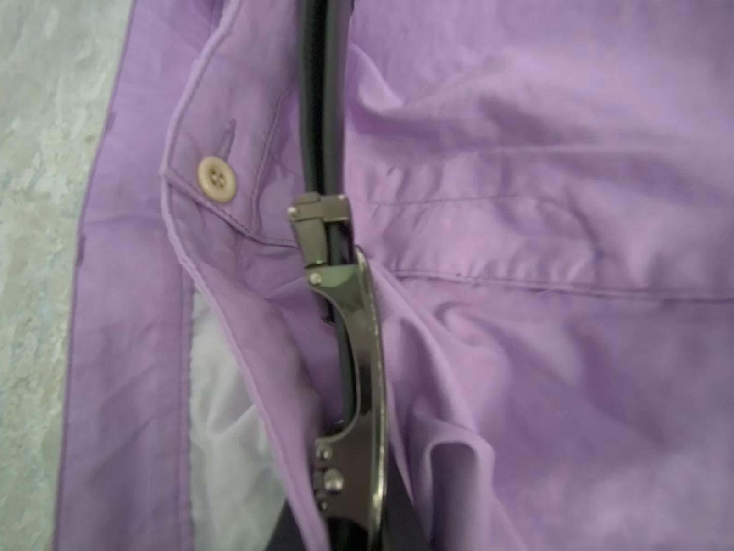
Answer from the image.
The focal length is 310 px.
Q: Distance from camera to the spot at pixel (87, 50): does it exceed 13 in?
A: no
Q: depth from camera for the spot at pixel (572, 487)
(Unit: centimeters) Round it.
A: approximately 8 cm
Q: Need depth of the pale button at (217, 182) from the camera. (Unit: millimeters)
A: approximately 101 mm
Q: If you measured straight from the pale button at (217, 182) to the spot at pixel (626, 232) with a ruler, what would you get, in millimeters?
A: approximately 125 mm
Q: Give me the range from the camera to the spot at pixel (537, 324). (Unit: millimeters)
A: approximately 95 mm
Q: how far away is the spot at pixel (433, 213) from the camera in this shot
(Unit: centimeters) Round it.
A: approximately 10 cm
